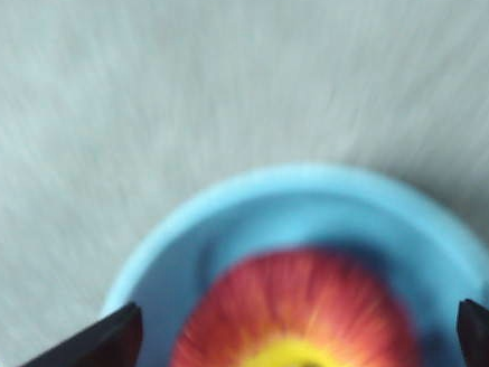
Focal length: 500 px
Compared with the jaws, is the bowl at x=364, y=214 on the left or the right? right
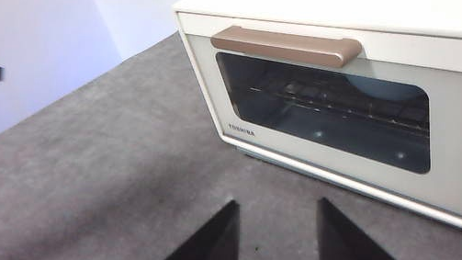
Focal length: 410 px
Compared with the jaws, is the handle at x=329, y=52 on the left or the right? right
